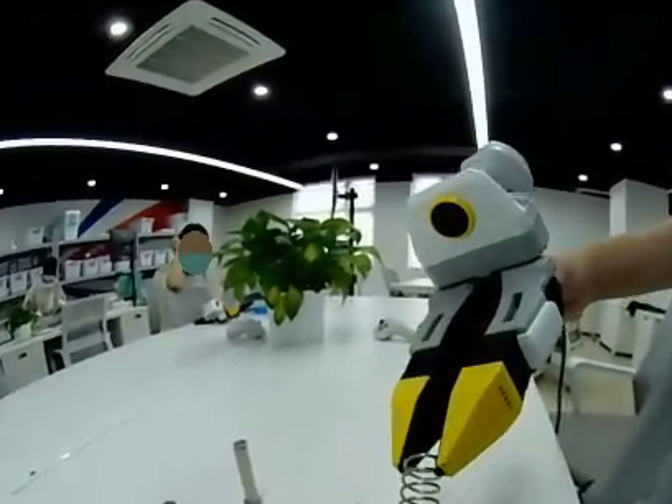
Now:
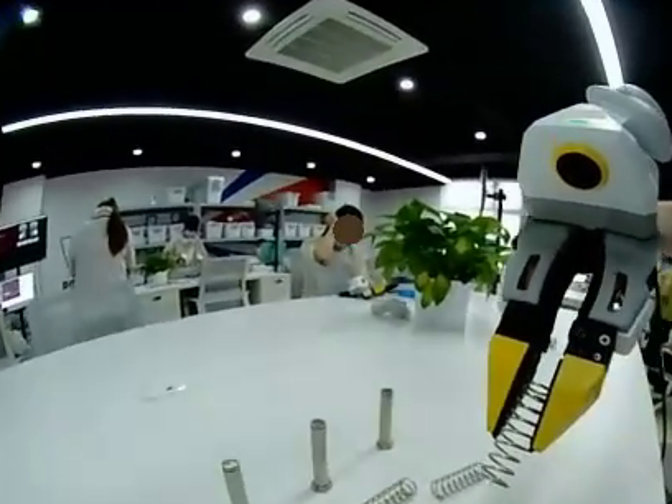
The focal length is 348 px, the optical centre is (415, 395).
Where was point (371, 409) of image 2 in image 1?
[233, 458]
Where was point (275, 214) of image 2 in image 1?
[130, 244]
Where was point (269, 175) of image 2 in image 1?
[124, 202]
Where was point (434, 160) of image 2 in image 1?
[286, 167]
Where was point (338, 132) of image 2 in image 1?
[192, 148]
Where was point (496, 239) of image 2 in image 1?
[348, 241]
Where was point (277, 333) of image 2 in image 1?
[133, 380]
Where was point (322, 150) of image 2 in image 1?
[175, 169]
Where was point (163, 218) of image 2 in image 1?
[24, 263]
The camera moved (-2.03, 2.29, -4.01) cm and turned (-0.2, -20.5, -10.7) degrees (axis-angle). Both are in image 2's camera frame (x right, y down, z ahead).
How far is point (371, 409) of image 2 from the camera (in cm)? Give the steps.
In image 1: (233, 458)
Lens distortion: too large to triangulate
Estimated depth: about 40.7 cm
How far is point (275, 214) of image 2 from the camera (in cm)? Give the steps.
In image 1: (130, 244)
Lens distortion: too large to triangulate
Estimated depth: about 397.1 cm
